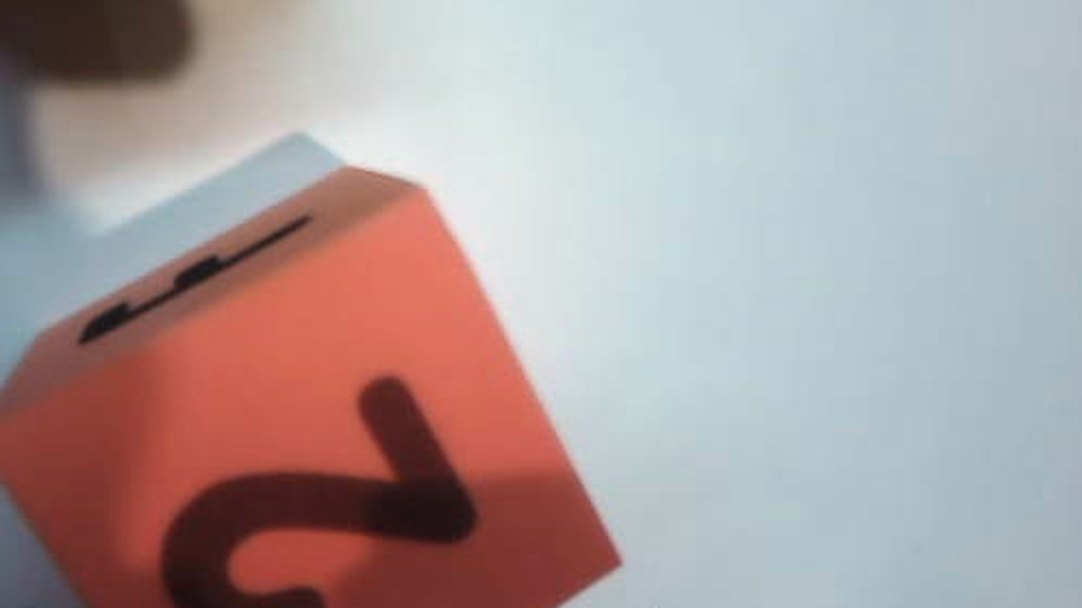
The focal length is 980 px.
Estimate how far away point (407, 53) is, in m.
0.15
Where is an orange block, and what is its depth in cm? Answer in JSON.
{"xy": [283, 454], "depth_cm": 10.0}
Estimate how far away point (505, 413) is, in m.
0.10
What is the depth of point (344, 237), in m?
0.10
